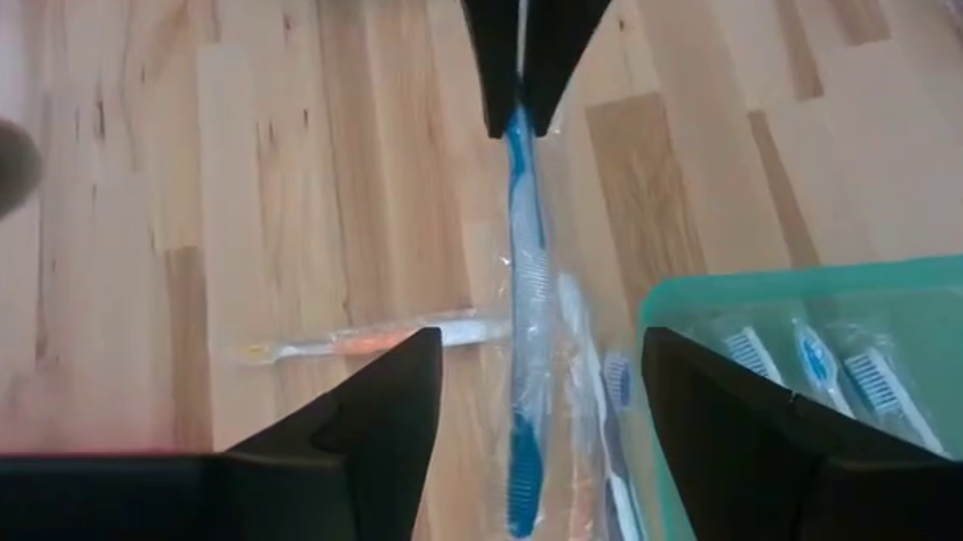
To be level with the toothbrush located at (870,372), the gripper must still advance 0.12 metres.
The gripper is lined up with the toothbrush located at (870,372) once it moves 0.17 metres right and 0.08 metres down.
